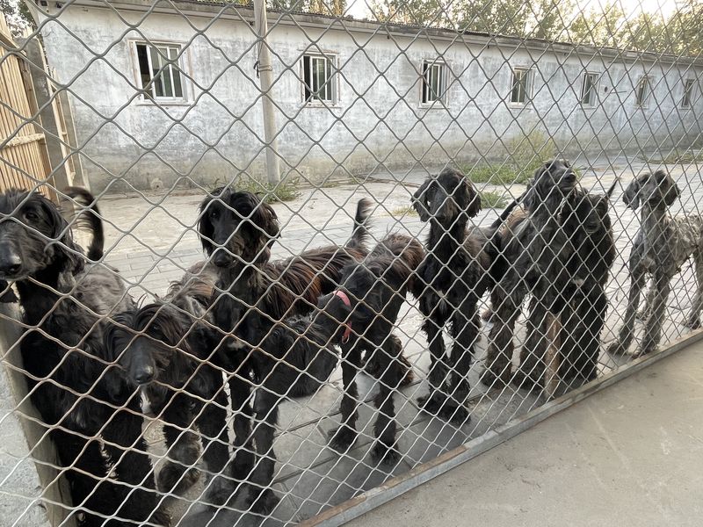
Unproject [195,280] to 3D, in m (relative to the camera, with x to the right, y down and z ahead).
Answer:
(-0.88, 0.10, 2.48)

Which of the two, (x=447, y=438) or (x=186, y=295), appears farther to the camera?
(x=447, y=438)

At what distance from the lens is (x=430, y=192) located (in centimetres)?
250

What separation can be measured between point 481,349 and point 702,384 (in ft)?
4.76

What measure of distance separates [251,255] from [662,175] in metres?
2.87

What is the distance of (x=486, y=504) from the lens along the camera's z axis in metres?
2.09

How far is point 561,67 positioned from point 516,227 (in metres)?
1.17

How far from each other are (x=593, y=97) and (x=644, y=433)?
17130 mm

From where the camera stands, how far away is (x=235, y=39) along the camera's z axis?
12172 mm

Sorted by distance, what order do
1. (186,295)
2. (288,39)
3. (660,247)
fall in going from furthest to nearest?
(288,39)
(660,247)
(186,295)

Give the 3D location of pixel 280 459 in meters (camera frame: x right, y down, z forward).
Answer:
(-0.40, 1.10, 2.46)

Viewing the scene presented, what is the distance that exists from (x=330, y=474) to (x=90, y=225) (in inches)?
74.6

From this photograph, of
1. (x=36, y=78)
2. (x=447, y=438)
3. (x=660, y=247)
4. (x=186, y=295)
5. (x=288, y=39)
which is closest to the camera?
(x=186, y=295)

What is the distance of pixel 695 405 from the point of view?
278cm

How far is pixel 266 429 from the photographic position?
2.11m

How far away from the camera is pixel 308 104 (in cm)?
167

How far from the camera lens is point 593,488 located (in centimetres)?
217

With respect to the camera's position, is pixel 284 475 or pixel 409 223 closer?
pixel 284 475

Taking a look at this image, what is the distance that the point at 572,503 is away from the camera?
2080mm

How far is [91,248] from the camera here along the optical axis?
2.53 metres

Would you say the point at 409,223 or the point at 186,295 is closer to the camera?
the point at 186,295

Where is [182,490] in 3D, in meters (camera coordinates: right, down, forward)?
(-0.88, 1.18, 2.28)

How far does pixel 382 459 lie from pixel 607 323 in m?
2.77
